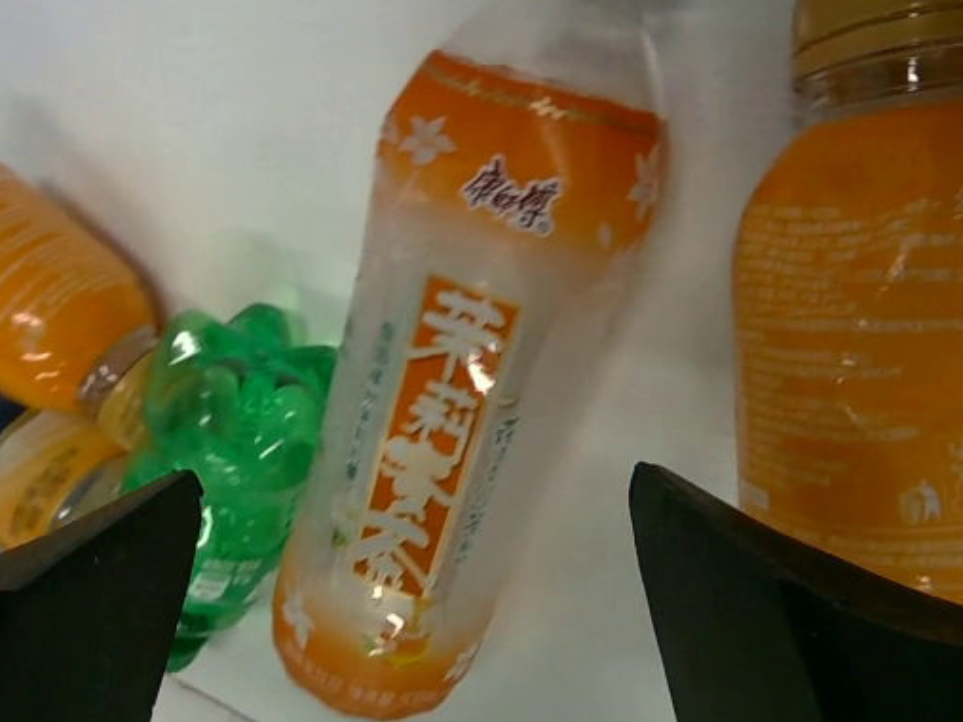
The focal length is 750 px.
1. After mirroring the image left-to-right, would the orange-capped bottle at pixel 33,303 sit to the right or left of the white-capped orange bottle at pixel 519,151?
right
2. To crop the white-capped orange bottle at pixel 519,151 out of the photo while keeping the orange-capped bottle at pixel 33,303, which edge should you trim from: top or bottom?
top
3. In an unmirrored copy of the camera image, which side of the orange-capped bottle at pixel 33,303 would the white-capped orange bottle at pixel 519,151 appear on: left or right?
right
